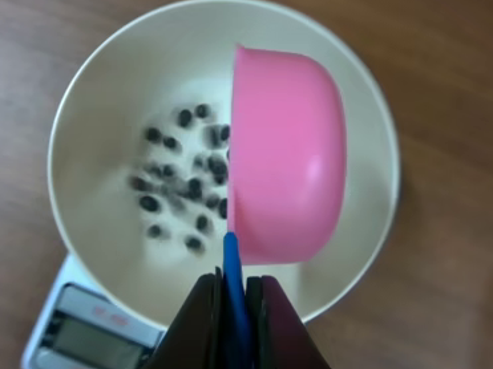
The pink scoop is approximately 3 cm in width.
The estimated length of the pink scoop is 6 cm.
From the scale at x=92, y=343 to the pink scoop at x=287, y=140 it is 22 cm.
